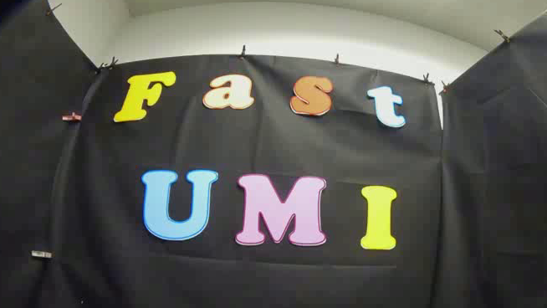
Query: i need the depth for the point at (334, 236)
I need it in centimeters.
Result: 103.5
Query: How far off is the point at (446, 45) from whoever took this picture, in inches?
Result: 72.2
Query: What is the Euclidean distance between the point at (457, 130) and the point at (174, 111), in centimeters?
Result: 143.6
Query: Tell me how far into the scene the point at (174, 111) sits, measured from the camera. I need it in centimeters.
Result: 125.7
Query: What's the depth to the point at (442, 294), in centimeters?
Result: 88.8
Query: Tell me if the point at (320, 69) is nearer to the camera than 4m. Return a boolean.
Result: True
